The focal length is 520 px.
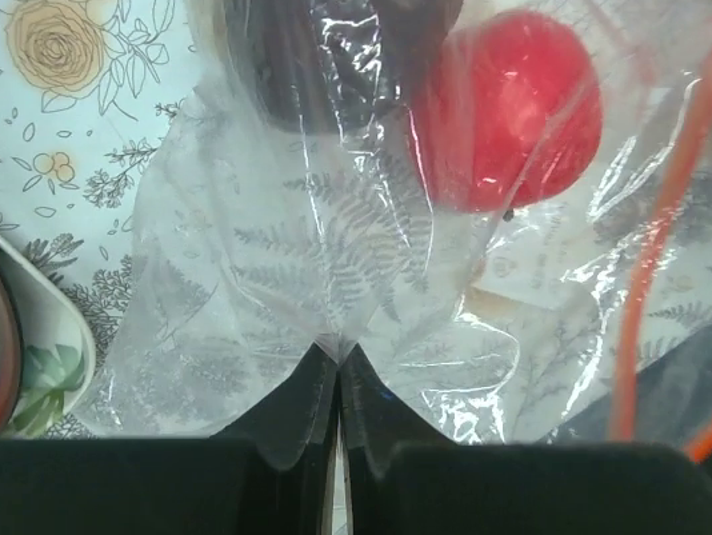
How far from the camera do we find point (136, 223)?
0.251 m

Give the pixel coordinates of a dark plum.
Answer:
[327,27]

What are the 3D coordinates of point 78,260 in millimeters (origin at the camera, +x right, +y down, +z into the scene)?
(-137, -3, 253)

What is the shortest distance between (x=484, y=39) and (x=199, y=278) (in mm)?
170

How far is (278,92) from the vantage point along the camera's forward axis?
235 millimetres

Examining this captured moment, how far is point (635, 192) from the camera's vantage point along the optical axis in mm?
282

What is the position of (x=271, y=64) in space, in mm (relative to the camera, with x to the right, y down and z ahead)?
(-37, -89, 230)

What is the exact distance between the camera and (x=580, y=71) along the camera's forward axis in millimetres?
204

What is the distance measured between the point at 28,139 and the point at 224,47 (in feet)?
0.321

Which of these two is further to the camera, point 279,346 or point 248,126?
point 279,346

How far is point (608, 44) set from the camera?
0.828ft

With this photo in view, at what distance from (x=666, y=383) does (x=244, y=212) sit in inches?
11.02

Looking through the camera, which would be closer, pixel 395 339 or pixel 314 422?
pixel 314 422

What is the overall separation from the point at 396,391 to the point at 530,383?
0.268 ft

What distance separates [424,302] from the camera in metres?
0.280

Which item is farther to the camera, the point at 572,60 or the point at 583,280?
the point at 583,280

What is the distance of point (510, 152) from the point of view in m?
0.209

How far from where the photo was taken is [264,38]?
0.227 metres
